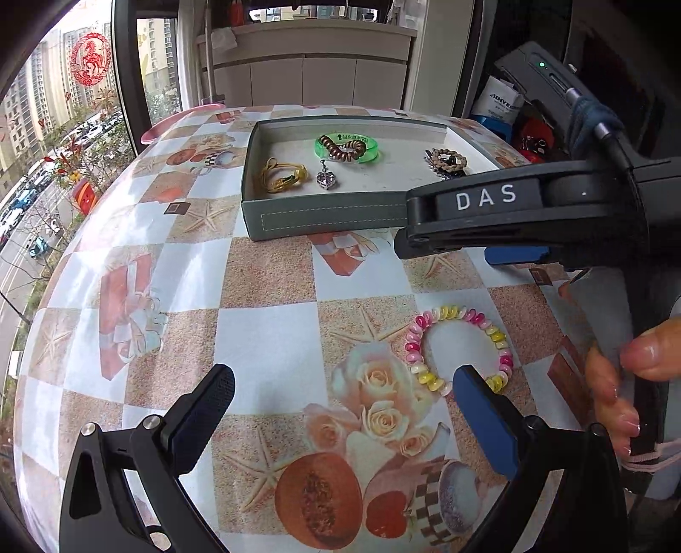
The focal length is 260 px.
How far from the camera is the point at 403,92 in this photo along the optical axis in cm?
118.8

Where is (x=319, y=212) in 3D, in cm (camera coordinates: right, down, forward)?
(-1.7, -5.6, 18.3)

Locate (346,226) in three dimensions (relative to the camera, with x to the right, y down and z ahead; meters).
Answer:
(0.002, -0.050, 0.201)

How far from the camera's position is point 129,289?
150 millimetres

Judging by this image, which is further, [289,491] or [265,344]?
[265,344]

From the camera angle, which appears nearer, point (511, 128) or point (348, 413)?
point (348, 413)

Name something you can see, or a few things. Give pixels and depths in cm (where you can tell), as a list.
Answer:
- bracelet (460, 349)
- pink dish (161, 128): 83.5 cm
- tray (324, 219): 19.0 cm

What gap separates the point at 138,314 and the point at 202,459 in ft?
0.352

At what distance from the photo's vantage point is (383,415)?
0.124 meters

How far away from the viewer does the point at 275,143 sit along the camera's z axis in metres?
0.306

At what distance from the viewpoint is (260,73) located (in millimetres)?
1012

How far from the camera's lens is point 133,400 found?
0.355 feet

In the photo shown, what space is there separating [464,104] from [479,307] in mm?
1591

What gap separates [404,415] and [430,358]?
3.8cm

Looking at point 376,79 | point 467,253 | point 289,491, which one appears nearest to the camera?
point 289,491

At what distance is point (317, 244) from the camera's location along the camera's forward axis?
0.637 ft

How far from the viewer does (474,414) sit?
0.278 ft

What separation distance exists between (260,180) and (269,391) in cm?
20.0
